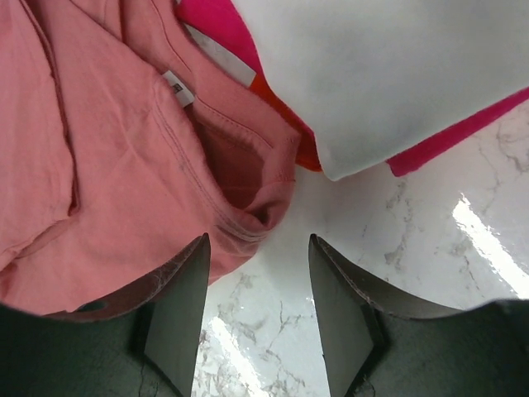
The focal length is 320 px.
- Is the cloth at (377, 74) less than 140 millimetres away from the gripper tips or not? (yes/no)
= Yes
